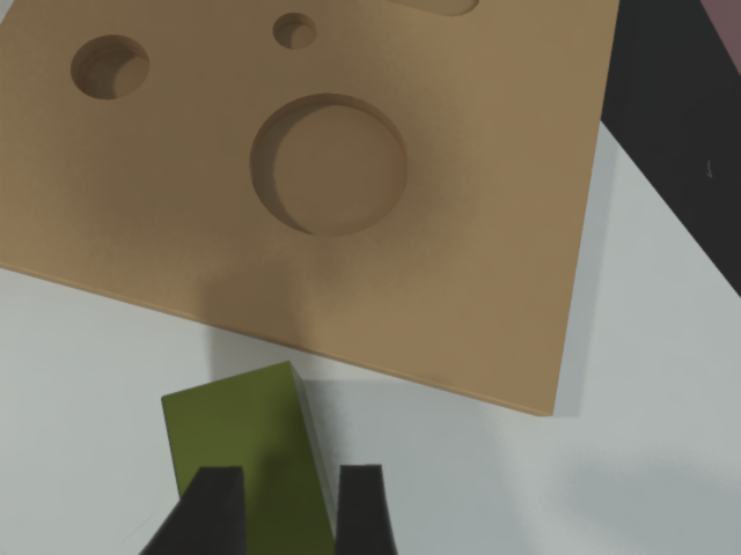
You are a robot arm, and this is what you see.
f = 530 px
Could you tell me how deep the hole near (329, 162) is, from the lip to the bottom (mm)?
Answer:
7 mm
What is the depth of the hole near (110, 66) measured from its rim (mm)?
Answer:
10 mm
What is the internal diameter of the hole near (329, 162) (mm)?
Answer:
52 mm
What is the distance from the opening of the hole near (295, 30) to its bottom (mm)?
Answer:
6 mm
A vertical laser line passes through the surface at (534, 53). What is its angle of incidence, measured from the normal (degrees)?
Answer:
0°
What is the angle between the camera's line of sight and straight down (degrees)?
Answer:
16°
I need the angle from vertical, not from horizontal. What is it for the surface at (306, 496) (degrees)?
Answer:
90°
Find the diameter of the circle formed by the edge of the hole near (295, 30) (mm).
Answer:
16 mm
